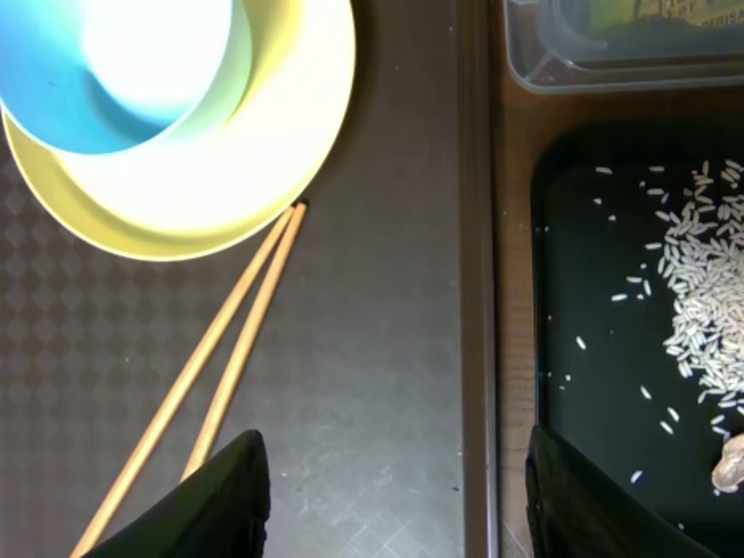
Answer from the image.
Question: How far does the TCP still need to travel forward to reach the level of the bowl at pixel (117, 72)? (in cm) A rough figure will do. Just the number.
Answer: 22

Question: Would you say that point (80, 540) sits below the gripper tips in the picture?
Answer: yes

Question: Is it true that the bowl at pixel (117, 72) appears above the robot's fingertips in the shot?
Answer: yes

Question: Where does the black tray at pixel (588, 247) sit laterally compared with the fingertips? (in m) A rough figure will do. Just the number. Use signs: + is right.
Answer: 0.09

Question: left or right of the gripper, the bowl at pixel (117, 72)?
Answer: left

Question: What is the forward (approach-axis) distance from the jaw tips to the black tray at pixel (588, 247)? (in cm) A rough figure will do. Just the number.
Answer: 14

